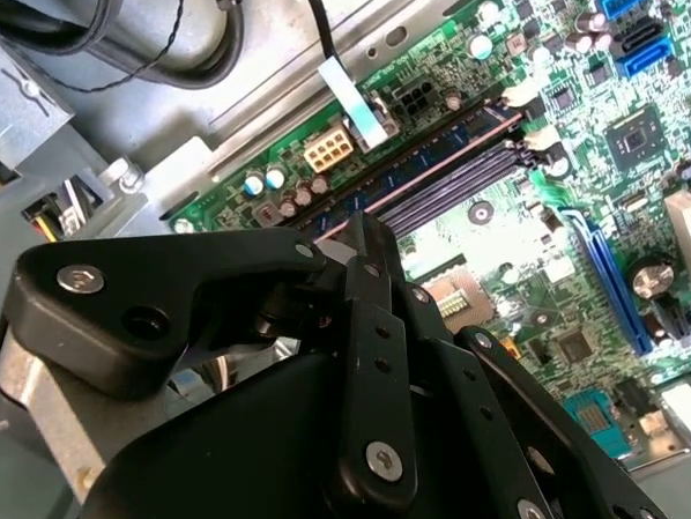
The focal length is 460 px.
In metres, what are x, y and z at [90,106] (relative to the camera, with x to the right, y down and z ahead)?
(-0.112, -0.067, 0.200)

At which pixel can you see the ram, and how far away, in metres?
[425,165], 0.171 metres

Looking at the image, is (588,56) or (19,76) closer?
(19,76)

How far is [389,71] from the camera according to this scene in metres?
0.18

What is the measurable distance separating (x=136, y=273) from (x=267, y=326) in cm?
3.6

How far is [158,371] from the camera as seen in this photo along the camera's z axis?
6.7cm

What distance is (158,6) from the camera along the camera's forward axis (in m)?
0.18

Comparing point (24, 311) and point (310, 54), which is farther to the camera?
point (310, 54)

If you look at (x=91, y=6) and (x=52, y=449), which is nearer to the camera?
(x=52, y=449)

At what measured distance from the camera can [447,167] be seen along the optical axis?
0.20 metres

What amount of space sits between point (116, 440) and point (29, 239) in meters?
0.12

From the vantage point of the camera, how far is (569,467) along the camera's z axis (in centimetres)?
8.8

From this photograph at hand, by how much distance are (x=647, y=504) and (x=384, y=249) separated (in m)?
0.09

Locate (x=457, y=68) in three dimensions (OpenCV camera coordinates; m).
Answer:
(0.045, -0.077, 0.181)

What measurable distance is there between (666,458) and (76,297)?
0.30 meters

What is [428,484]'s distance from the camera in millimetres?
70

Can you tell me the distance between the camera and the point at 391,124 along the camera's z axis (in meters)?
0.18

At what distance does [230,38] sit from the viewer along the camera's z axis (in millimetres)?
180
